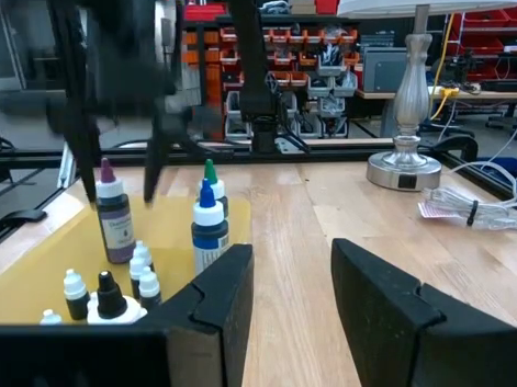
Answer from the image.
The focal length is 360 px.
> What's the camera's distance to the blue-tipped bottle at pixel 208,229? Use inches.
10.9 in.
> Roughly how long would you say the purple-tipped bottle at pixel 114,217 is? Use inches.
Estimated 4.7 in.
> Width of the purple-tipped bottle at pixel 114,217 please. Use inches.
roughly 1.3 in
